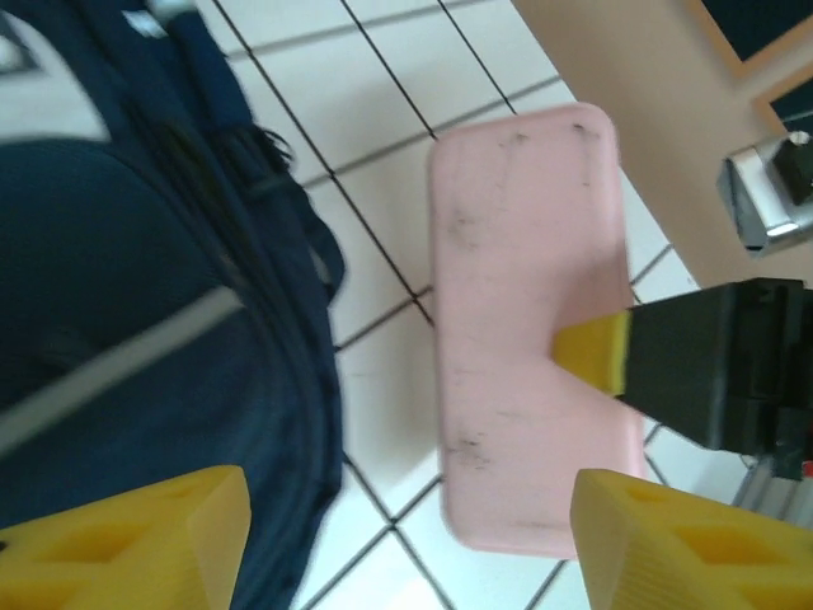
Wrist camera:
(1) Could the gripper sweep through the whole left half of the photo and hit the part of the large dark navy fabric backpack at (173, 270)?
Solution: yes
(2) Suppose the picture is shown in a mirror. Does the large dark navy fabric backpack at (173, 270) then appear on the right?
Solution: yes
